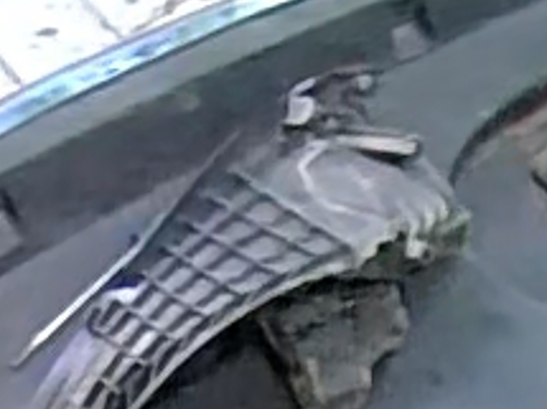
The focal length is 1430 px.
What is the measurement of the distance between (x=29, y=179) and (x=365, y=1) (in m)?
0.166

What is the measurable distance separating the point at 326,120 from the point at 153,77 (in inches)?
2.79

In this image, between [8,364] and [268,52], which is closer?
[8,364]

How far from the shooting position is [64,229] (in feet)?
1.808

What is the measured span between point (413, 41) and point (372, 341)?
0.494 ft

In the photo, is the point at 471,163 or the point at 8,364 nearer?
the point at 8,364

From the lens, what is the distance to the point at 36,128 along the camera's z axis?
1.812 ft

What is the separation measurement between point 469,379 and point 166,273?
0.377ft

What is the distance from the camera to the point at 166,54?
0.580m

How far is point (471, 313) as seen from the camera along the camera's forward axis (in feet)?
1.830

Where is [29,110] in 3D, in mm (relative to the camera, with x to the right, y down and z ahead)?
(-96, -37, 558)

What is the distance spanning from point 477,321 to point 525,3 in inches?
6.42

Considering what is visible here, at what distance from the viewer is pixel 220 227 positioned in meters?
0.544

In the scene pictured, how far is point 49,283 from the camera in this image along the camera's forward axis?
1.772 feet

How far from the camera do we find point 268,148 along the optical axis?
0.570 meters

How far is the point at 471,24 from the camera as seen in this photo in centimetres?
63.3

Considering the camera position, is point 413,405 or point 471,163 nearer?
point 413,405

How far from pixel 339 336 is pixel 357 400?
0.023 metres

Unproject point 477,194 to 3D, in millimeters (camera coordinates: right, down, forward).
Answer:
(82, -4, 607)

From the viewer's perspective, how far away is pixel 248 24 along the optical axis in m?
0.596

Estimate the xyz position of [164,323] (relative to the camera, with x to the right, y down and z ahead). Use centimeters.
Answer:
(-4.0, 4.4, 52.3)
